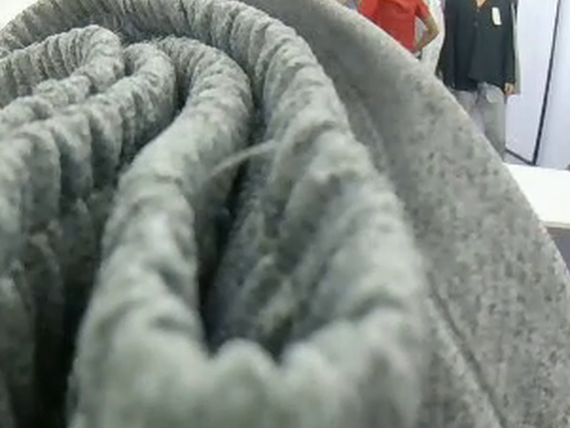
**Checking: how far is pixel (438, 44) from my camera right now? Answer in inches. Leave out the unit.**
164.3

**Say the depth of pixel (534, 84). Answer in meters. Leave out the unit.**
5.793

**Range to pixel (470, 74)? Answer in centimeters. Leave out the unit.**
430.5

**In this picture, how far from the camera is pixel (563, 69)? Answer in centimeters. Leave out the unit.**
548.8

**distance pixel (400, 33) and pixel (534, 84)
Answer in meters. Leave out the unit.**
2.584

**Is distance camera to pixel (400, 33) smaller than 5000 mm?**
yes

